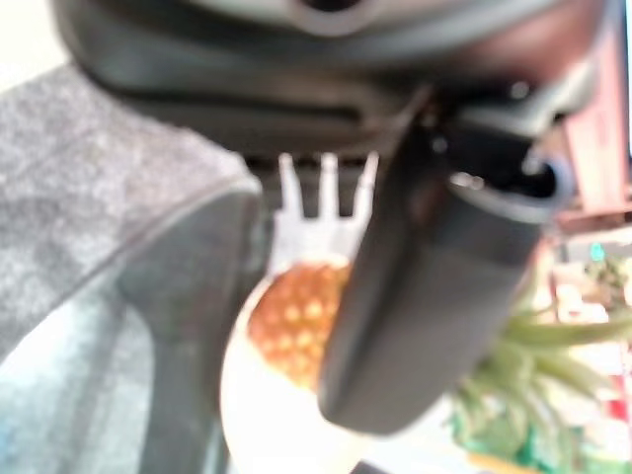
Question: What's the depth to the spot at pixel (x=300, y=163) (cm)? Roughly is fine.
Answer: 10 cm

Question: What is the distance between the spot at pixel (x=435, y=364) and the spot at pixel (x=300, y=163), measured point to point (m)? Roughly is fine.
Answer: 0.08 m

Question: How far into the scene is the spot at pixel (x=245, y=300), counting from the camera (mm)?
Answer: 225 mm

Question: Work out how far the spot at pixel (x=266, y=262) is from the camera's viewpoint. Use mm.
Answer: 249 mm

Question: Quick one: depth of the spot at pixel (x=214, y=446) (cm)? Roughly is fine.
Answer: 19 cm

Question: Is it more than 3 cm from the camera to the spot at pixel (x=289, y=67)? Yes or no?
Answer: yes

